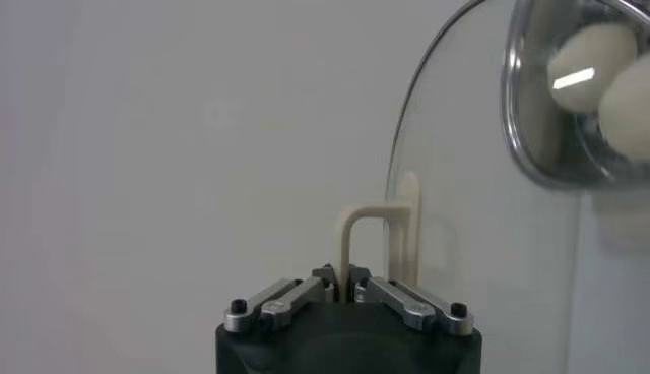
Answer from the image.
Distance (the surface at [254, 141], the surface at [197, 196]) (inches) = 5
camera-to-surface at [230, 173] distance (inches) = 23
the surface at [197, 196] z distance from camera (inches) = 23
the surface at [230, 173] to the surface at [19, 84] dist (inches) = 17
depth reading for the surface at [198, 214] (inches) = 23
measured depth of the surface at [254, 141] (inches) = 23
